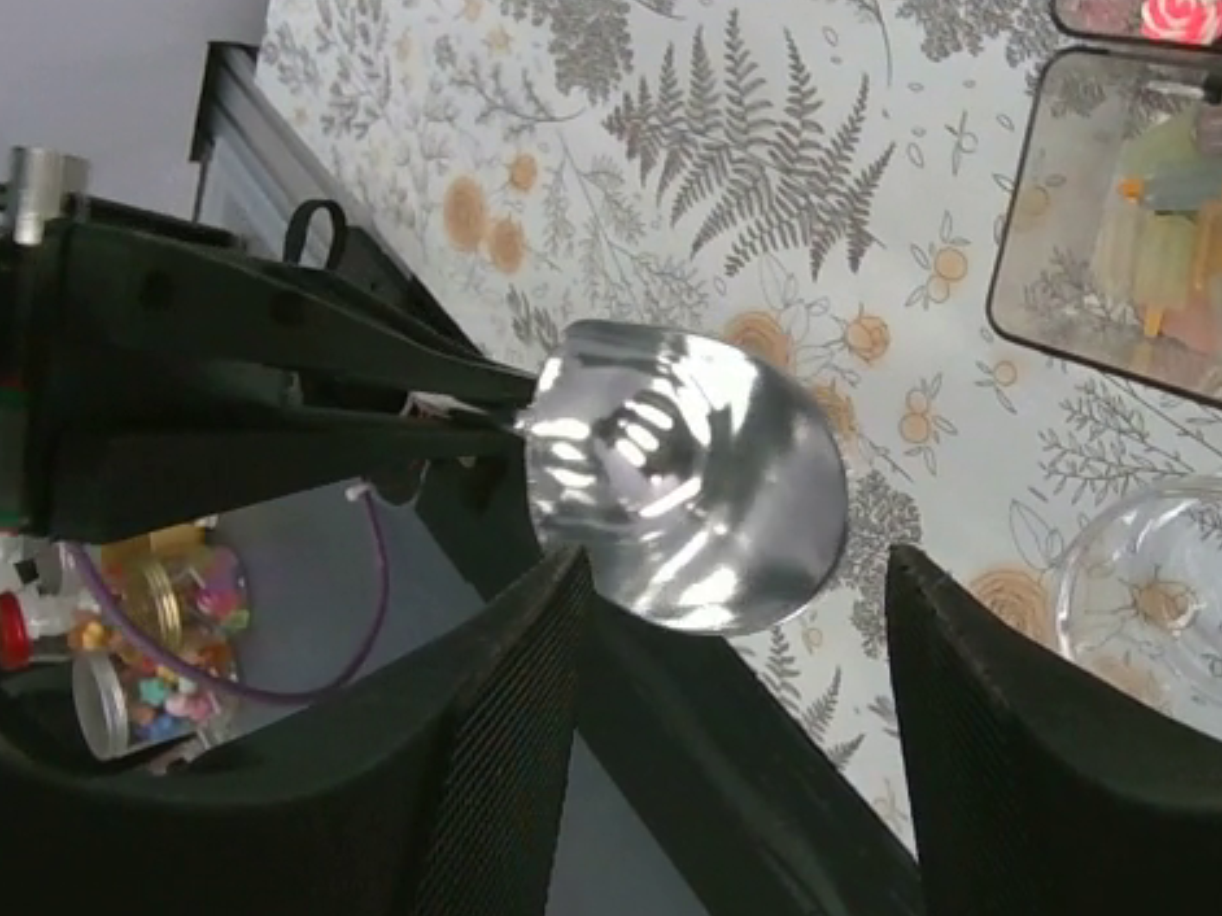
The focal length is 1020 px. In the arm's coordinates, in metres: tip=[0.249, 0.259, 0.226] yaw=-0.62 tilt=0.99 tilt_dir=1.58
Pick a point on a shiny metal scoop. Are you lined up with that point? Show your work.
Shiny metal scoop: at (683, 463)
Going straight down, the gripper lands at: (1213, 423)
Gap right in the picture ≈ -0.084 m
Gap up in the picture ≈ -0.005 m
Picture right, in the arm's axes = (cos(yaw), sin(yaw)) = (cos(-0.62), sin(-0.62)) = (0.814, -0.581)
Picture up, in the arm's axes = (-sin(yaw), cos(yaw)) = (0.581, 0.814)
Move = gap right × picture right + gap up × picture up = -0.084 × (0.814, -0.581) + (-0.005) × (0.581, 0.814) = (-0.071, 0.045) m
New position = tip + move = (0.249, 0.259) + (-0.071, 0.045) = (0.178, 0.304) m
Distance to move = √((-0.071)² + 0.045²) = 0.084 m
Lined up (within 0.02 m)? 0.084 ≥ 0.02, so no
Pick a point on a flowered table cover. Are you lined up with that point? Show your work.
Flowered table cover: at (683, 60)
Going straight down, the gripper lands at: (1213, 423)
Gap right in the picture ≈ -0.219 m
Gap up in the picture ≈ 0.135 m
Picture right, in the arm's axes = (cos(yaw), sin(yaw)) = (cos(-0.62), sin(-0.62)) = (0.814, -0.581)
Picture up, in the arm's axes = (-sin(yaw), cos(yaw)) = (0.581, 0.814)
Move = gap right × picture right + gap up × picture up = -0.219 × (0.814, -0.581) + 0.135 × (0.581, 0.814) = (-0.100, 0.237) m
New position = tip + move = (0.249, 0.259) + (-0.100, 0.237) = (0.149, 0.496) m
Distance to move = √((-0.100)² + 0.237²) = 0.257 m
Lined up (within 0.02 m)? 0.257 ≥ 0.02, so no
